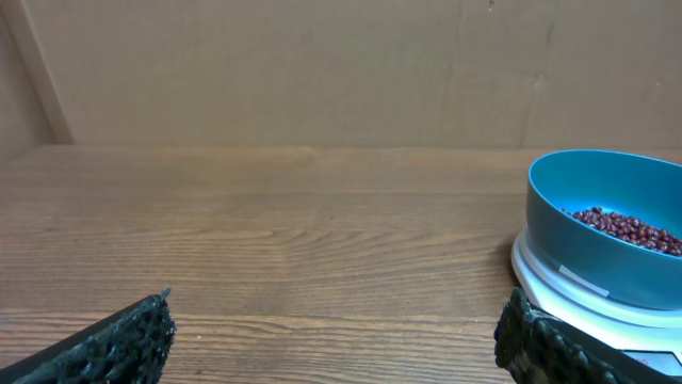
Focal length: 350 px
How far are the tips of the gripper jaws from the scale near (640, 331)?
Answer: ~28.2 cm
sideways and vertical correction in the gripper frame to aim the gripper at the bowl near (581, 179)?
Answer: Right: 24.5 cm, down: 6.9 cm
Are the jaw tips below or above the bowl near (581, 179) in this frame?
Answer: Below
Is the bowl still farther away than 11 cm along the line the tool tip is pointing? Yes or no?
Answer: Yes
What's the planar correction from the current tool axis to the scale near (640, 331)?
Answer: Right: 22.3 cm, down: 13.2 cm
